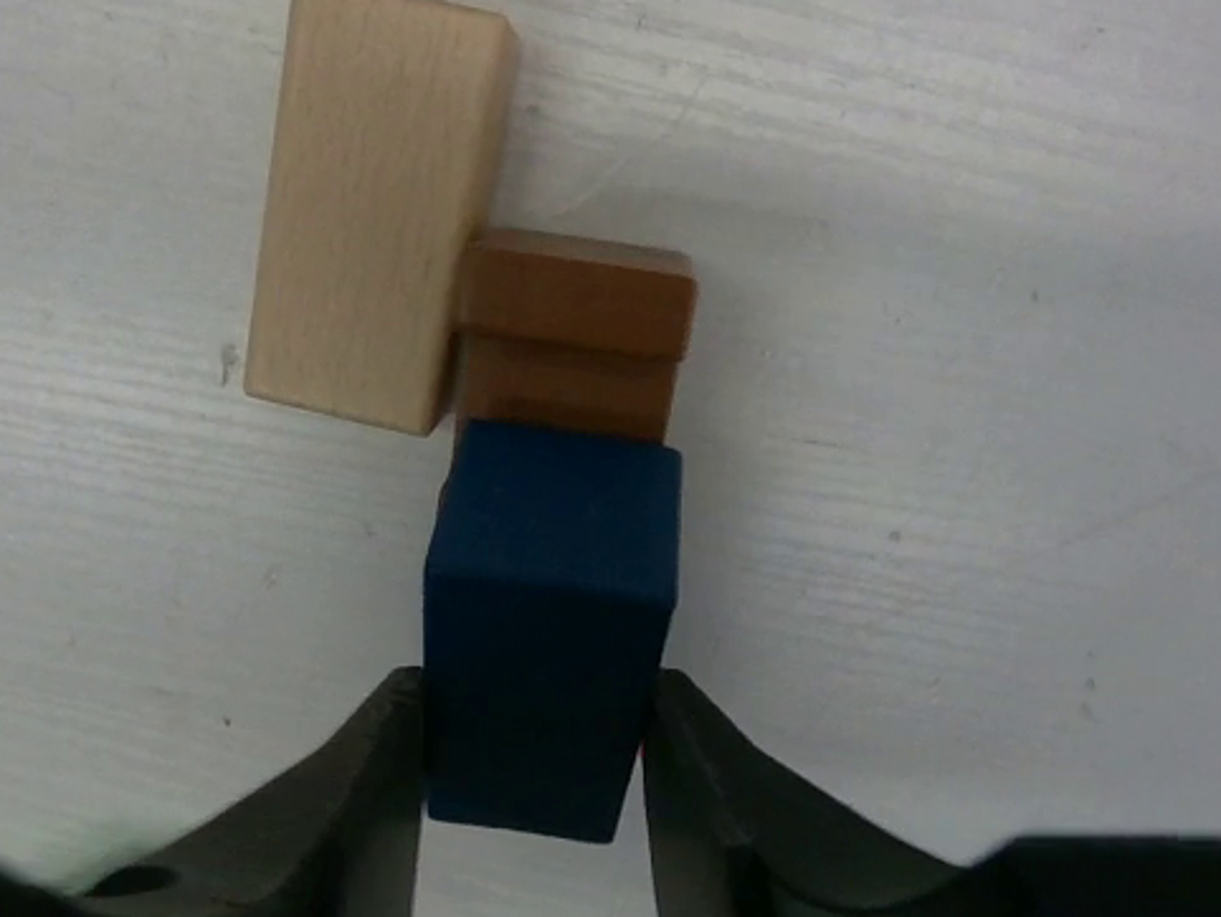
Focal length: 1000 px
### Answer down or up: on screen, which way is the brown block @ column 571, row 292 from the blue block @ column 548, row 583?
up

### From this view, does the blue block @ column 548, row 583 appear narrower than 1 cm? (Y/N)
N

